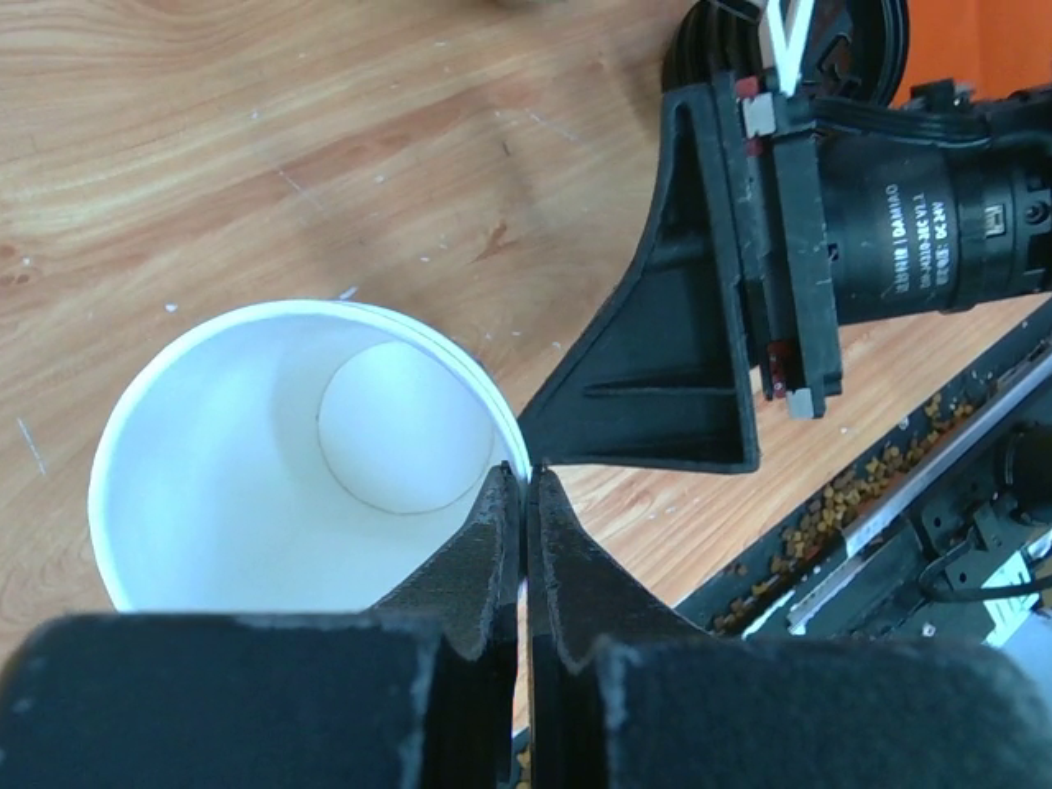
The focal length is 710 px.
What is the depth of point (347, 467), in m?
0.19
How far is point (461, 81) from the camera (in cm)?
33.6
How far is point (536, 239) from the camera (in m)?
0.35
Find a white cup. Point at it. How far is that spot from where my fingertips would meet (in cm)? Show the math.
Where the fingertips would meet: pixel (525, 484), depth ~ 14.9 cm
White cup: pixel (308, 434), depth ~ 18.4 cm
Ahead = object depth - fingertip depth = 18.4 - 14.9 = 3.5 cm
Right of the fingertips ~ -5.7 cm
Down from the fingertips ~ -0.9 cm
Straight-line distance = sqrt(ahead**2 + right**2 + down**2) = sqrt(3.5**2 + (-5.7)**2 + (-0.9)**2) = 6.7 cm
